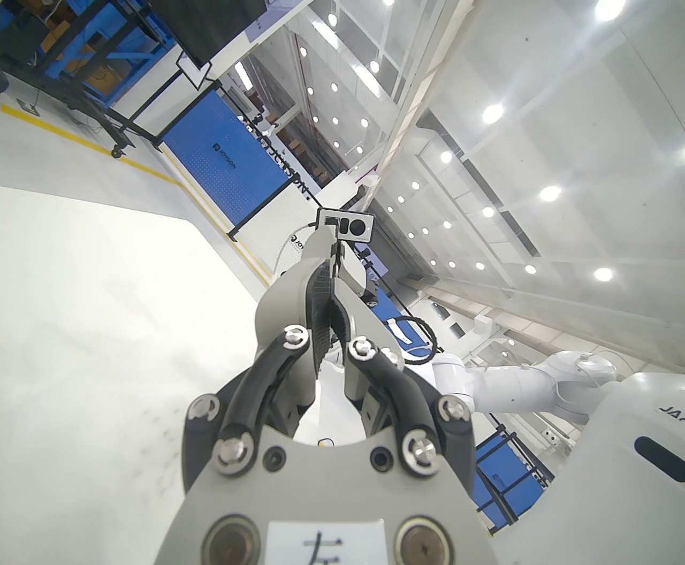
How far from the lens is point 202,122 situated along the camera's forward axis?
2965 millimetres

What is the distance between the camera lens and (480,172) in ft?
12.388

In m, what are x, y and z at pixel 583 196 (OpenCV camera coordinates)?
(2.909, -0.997, 2.787)

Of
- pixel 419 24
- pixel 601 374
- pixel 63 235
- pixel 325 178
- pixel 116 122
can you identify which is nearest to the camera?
pixel 63 235

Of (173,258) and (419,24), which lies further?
(419,24)

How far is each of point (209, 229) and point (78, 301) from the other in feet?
8.908

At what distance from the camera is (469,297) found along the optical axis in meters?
6.029

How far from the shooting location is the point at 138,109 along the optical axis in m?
2.353

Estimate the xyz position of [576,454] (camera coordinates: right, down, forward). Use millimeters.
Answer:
(368, 261, 352)

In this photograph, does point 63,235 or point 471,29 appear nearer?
point 63,235

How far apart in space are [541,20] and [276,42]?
4.609m

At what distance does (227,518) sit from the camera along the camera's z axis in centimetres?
5.0

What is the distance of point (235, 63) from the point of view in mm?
2905

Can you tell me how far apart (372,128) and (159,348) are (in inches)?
215.01

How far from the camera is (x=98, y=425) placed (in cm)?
21.3

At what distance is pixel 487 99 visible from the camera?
9.427ft

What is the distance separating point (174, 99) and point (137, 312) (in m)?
3.419
